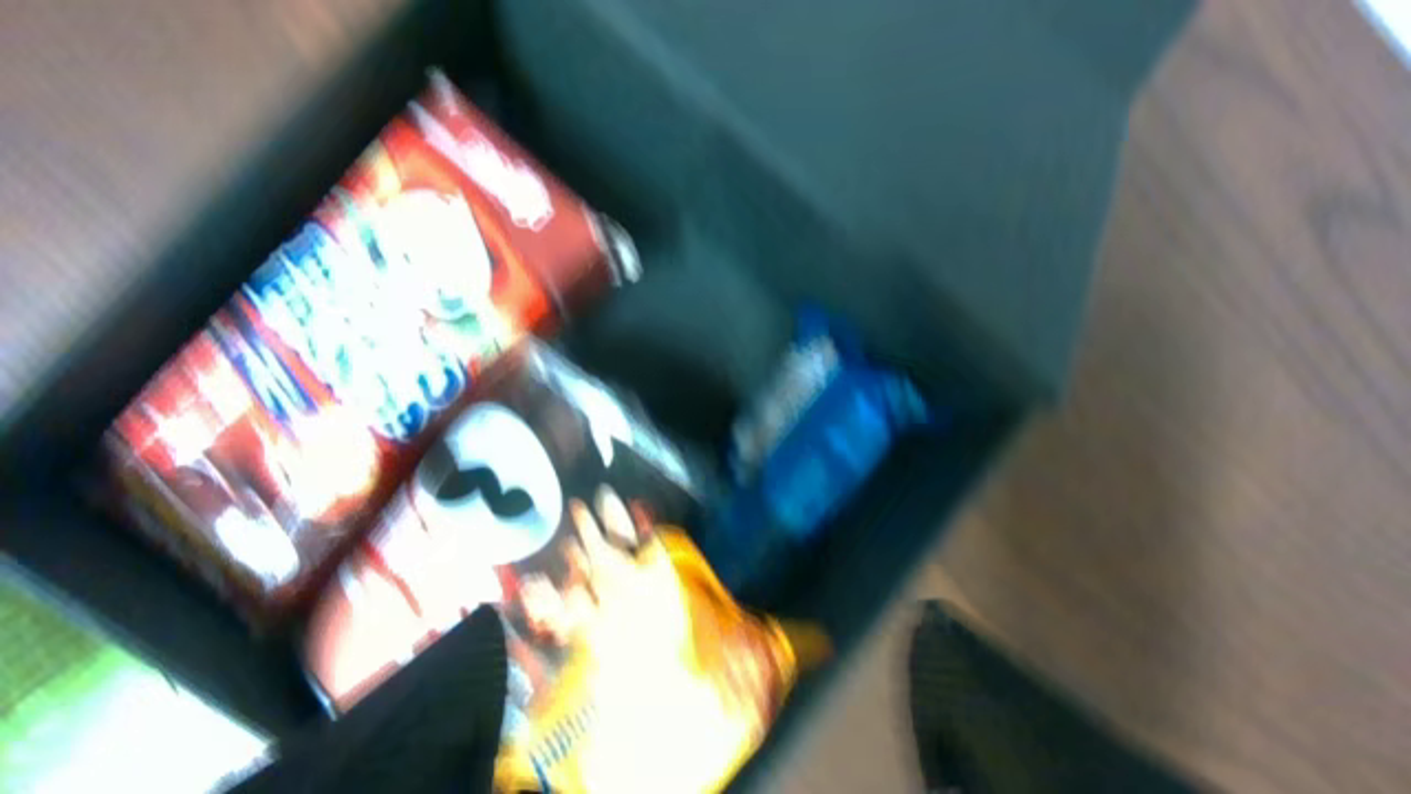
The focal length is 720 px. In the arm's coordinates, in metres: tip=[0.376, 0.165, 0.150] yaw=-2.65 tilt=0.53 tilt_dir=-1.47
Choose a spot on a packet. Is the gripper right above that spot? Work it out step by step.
Packet: pixel (448, 254)
Going straight down, the gripper lands at: (622, 551)
Offset right in the image: about -0.046 m
Offset up in the image: about 0.077 m
Image right, in the arm's axes = (cos(yaw), sin(yaw)) = (cos(-2.65), sin(-2.65)) = (-0.882, -0.472)
Image up, in the arm's axes = (-sin(yaw), cos(yaw)) = (0.472, -0.882)
Move = offset right * image right + offset up * image up = -0.046 * (-0.882, -0.472) + 0.077 * (0.472, -0.882) = (0.077, -0.046) m
Goal = tip + move = (0.376, 0.165) + (0.077, -0.046) = (0.453, 0.119) m
Distance to move = sqrt(0.077^2 + (-0.046)^2) = 0.090 m
Lined up (within 0.02 m)? 0.090 >= 0.02, so no
